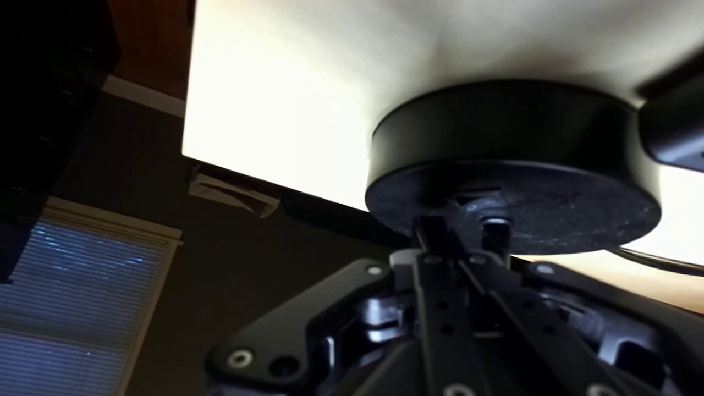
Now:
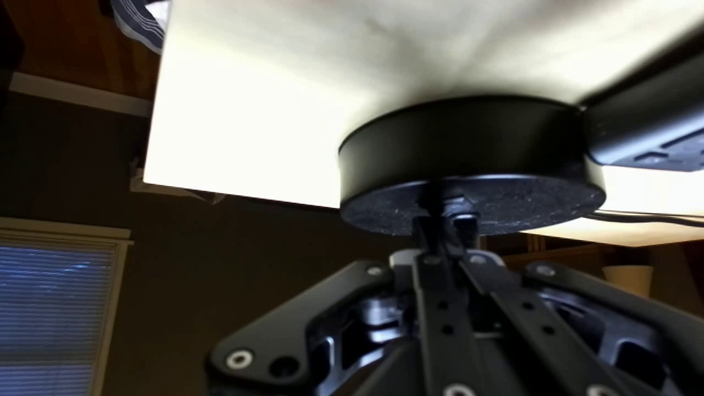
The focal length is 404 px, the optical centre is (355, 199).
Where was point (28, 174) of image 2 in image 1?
[103, 167]
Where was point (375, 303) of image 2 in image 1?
moved
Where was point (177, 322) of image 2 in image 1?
[210, 327]
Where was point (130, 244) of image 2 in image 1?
[179, 244]
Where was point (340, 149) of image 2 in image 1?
[373, 135]
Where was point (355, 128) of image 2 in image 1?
[388, 112]
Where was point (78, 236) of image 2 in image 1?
[135, 230]
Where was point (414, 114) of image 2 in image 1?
[450, 95]
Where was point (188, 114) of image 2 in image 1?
[225, 78]
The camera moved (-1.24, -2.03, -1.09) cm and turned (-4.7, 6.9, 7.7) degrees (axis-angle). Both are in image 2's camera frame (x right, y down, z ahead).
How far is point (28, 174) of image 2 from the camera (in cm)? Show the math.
Same point in image 1: (103, 167)
Lens distortion: small
With the camera's turn undone = (103, 167) rotated by (4.7, -6.9, -7.7) degrees = (23, 170)
Shift in x = 23 − 28 = -5 px, too small to triangulate
Estimated depth ≈ 184.4 cm
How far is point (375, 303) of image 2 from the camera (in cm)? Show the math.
Same point in image 1: it moved, so can't triangulate
Estimated depth ≈ 11.9 cm
